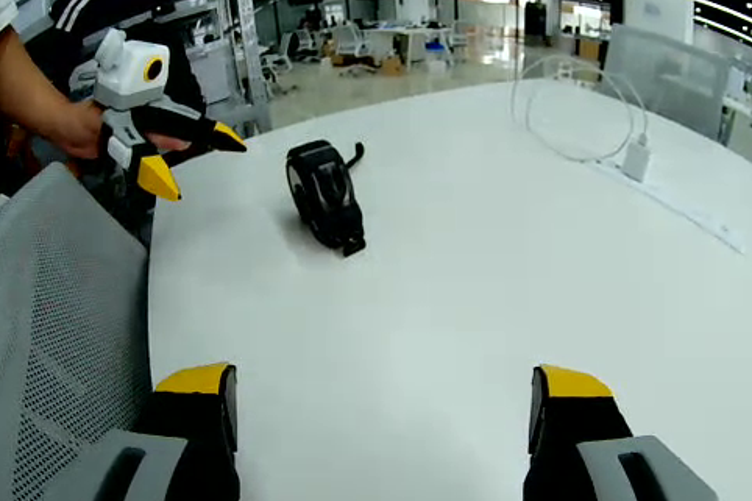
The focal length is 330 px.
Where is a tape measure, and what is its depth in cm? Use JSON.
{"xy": [323, 192], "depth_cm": 28.8}
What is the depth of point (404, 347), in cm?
20.4
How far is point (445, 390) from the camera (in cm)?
17.5
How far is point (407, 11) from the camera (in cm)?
499.6
